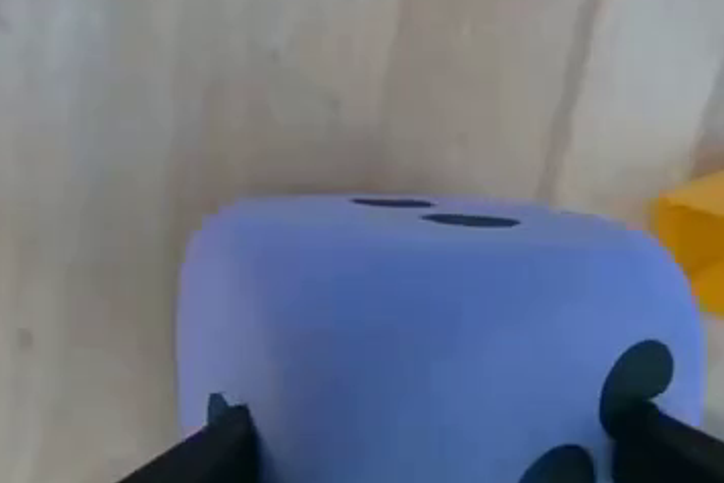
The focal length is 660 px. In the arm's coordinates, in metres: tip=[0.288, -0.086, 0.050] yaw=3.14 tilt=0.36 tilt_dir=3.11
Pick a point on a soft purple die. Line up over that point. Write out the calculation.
Soft purple die: at (421, 325)
Going straight down, the gripper lands at: (431, 425)
Error right in the picture ≈ -0.011 m
Error up in the picture ≈ 0.026 m
Picture right, in the arm's axes = (cos(yaw), sin(yaw)) = (cos(3.14), sin(3.14)) = (-1.000, 0.002)
Picture up, in the arm's axes = (-sin(yaw), cos(yaw)) = (-0.002, -1.000)
Move = error right × picture right + error up × picture up = -0.011 × (-1.000, 0.002) + 0.026 × (-0.002, -1.000) = (0.011, -0.026) m
Goal = tip + move = (0.288, -0.086) + (0.011, -0.026) = (0.299, -0.112) m
Distance to move = √(0.011² + (-0.026)²) = 0.028 m
Lined up already (within 0.02 m)? 0.028 ≥ 0.02, so no
